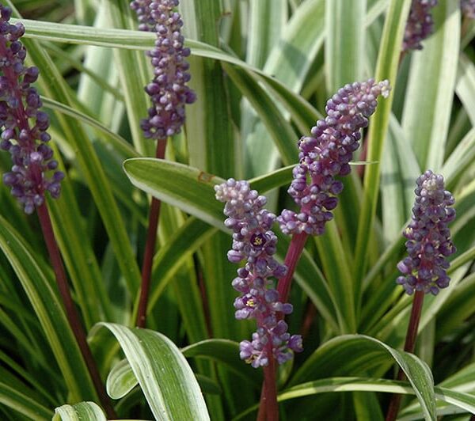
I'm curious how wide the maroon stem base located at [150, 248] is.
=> 5 millimeters
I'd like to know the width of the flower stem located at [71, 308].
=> 5 millimeters
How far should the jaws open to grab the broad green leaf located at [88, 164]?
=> 12 millimeters
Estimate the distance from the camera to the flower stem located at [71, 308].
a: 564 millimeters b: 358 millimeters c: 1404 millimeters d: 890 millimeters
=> a: 564 millimeters
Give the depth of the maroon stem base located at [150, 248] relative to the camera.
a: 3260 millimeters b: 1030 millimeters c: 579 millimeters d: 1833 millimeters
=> c: 579 millimeters
